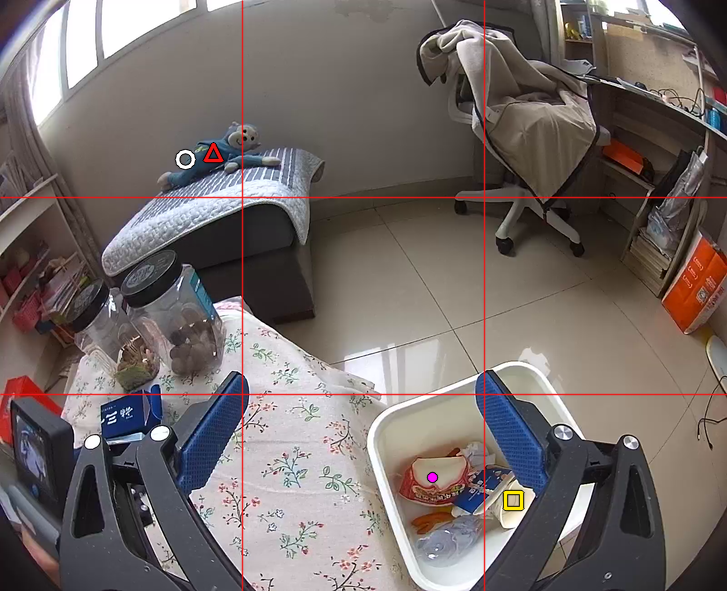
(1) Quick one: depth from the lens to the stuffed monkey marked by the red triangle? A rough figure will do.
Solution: roughly 69 centimetres
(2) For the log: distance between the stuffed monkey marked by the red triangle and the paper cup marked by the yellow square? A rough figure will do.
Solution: roughly 109 centimetres
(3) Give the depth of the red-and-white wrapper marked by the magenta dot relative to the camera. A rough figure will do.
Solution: roughly 36 centimetres
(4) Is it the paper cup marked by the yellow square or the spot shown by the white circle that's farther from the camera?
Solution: the spot shown by the white circle
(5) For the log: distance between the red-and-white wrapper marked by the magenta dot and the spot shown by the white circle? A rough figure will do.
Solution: roughly 129 centimetres
